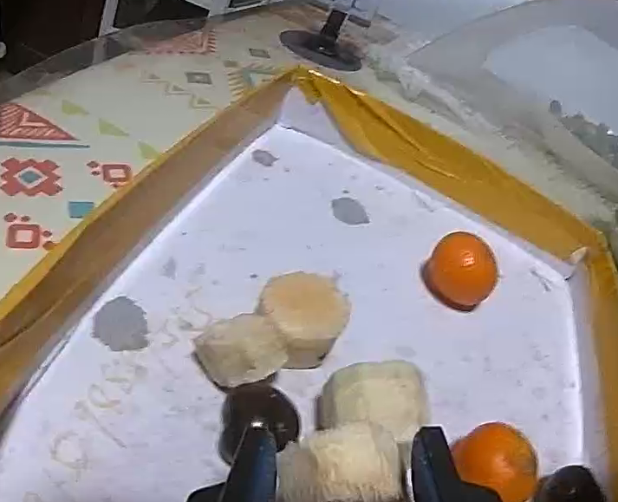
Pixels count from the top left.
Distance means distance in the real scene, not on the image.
distance from pixel x=526, y=277 to pixel x=325, y=254 ... 14.0 cm.
pixel x=313, y=236 distance from pixel x=414, y=214 ... 8.1 cm.
sensor-to-pixel x=526, y=277 distance ... 31.4 cm.
sensor-to-pixel x=313, y=236 distance ... 26.7 cm.
